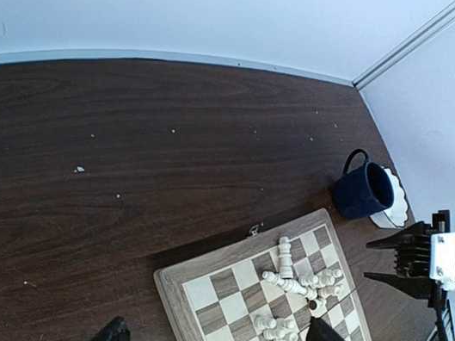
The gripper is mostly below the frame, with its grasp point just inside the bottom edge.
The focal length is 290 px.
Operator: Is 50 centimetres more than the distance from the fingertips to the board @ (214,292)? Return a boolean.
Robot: true
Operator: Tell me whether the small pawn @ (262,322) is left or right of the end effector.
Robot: right
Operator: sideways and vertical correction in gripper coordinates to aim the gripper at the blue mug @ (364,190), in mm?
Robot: right 239 millimetres, down 101 millimetres
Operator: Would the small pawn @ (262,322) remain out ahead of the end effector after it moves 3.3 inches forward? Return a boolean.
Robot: true
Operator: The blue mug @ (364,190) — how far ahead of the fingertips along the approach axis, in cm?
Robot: approx. 33.1 centimetres
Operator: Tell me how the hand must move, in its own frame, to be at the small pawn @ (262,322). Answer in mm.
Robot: right 53 millimetres, down 193 millimetres, forward 158 millimetres
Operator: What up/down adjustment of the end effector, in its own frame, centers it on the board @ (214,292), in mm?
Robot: down 148 millimetres
